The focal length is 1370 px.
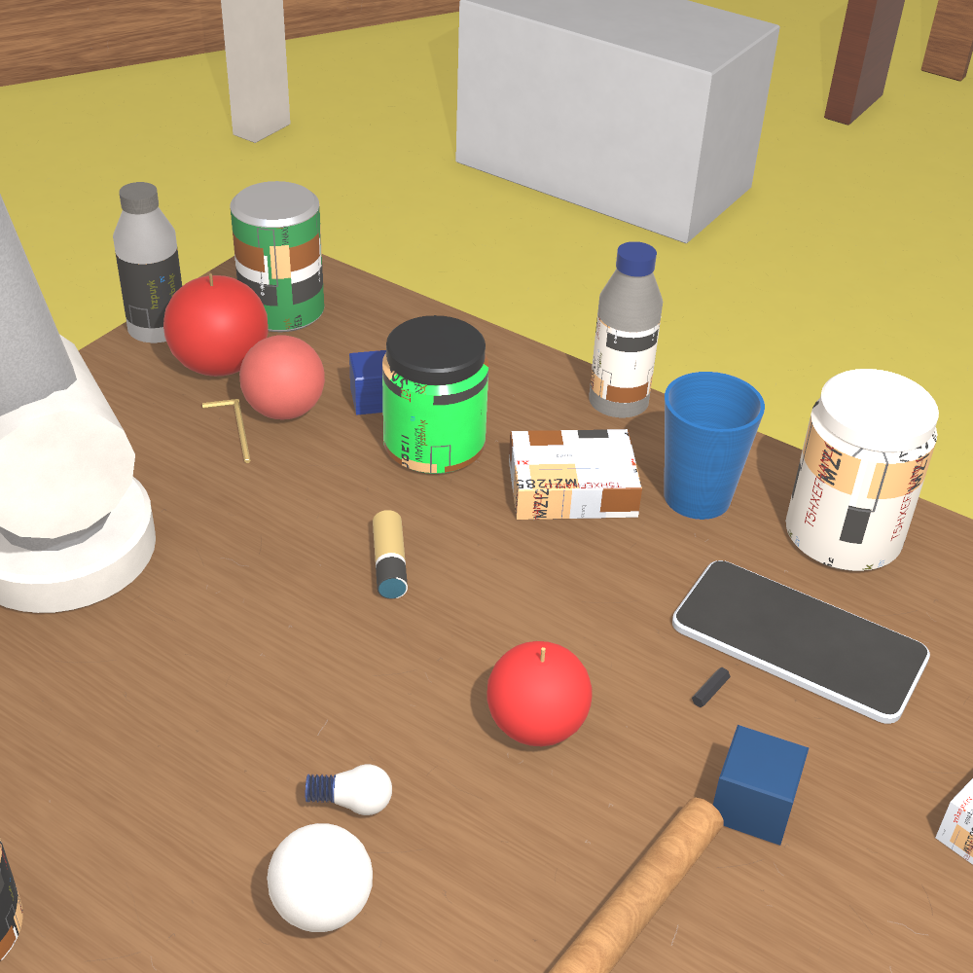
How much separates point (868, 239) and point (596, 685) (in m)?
2.196

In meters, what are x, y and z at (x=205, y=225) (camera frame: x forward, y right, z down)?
(2.813, -0.576, -0.536)

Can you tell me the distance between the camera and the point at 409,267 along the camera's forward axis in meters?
2.718

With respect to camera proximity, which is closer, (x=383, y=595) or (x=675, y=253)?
(x=383, y=595)

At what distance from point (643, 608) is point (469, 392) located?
204mm

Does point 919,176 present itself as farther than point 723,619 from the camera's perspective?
Yes

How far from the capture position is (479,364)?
1007 mm

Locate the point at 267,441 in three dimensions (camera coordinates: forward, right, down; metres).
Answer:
(1.076, -0.172, -0.036)

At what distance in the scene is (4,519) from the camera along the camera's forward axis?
867mm

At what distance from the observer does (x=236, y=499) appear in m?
1.022

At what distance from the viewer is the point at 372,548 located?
3.239 ft

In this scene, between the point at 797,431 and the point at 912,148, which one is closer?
the point at 797,431

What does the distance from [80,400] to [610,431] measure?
40.0 centimetres

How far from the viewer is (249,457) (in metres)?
1.056

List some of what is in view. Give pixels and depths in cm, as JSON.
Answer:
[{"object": "jar", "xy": [862, 469], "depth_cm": 92.2}, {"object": "phone", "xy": [803, 640], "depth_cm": 92.2}]

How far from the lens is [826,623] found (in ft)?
3.067

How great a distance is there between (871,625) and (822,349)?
169.1 cm

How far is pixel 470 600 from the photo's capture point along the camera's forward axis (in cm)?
95.1
